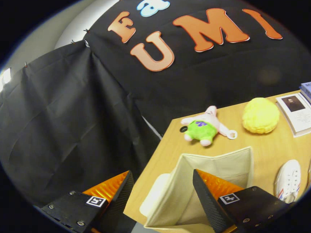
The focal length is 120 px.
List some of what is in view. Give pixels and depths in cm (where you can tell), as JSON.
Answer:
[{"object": "box", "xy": [213, 165], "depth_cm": 25.2}, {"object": "tabletop", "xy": [263, 151]}, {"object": "fuzzy yellow ball", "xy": [260, 115], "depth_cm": 29.4}, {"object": "pink star-shaped plush toy", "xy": [205, 126], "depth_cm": 44.4}]

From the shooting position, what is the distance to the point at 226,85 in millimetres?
609

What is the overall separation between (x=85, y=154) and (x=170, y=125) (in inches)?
26.05

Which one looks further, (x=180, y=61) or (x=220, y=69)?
(x=180, y=61)

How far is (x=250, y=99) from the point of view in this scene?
0.567 metres

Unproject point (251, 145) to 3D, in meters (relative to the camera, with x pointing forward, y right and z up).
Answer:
(0.322, 0.357, -0.120)

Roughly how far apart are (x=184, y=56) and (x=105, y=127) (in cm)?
78.0

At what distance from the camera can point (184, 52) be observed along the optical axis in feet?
1.987

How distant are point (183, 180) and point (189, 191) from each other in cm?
7.2

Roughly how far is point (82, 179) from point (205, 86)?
3.549 ft

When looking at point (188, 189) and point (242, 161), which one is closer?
point (242, 161)

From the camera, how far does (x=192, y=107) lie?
33.34 inches

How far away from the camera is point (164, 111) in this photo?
3.278 ft

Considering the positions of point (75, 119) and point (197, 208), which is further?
point (75, 119)

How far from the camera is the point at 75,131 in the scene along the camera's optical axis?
654 mm

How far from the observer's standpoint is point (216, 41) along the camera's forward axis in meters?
0.462

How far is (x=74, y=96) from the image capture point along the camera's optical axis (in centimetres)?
70.3

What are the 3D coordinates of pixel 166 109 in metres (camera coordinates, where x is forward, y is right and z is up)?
(0.980, 0.088, 0.064)
